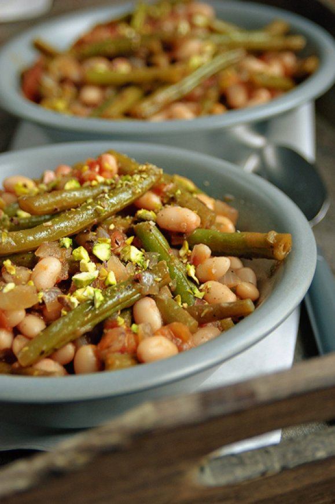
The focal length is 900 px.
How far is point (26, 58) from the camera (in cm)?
47.9
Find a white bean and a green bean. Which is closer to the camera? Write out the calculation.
White bean: pixel (177, 219), depth: about 29.5 cm
Green bean: pixel (87, 317), depth: about 26.6 cm
Comparison: 26.6 < 29.5
Closer: green bean
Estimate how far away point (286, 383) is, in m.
0.206
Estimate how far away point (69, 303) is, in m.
0.269
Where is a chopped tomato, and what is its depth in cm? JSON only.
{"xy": [32, 81], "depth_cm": 44.9}
